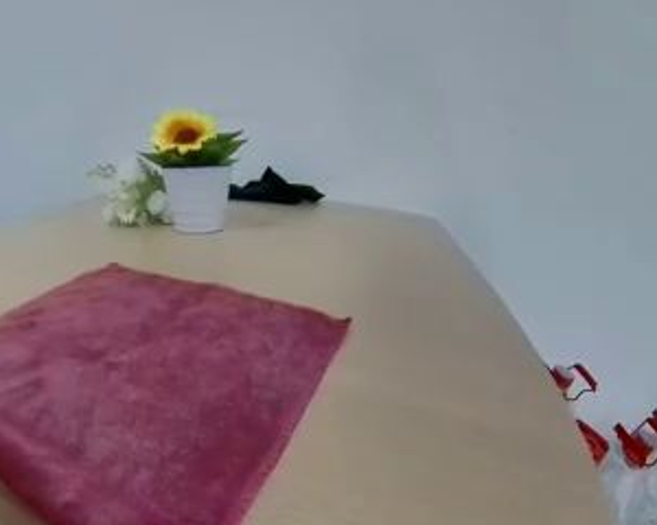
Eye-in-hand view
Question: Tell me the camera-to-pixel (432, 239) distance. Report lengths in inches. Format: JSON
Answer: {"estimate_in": 26.2}

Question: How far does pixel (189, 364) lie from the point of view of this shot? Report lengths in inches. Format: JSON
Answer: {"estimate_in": 7.4}

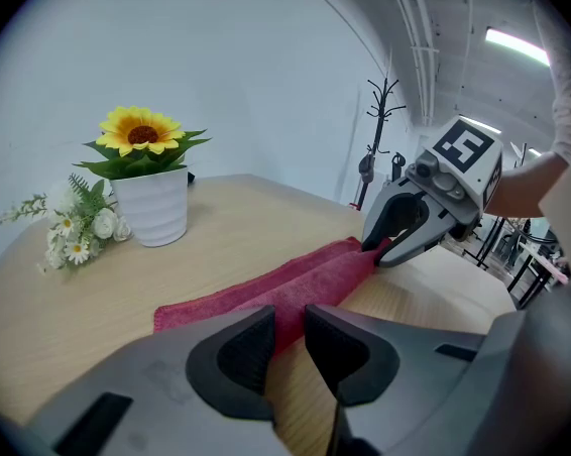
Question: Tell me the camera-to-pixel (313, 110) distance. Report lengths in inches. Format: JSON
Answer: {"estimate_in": 33.0}

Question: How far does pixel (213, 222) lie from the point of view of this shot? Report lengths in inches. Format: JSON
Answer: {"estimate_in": 10.0}

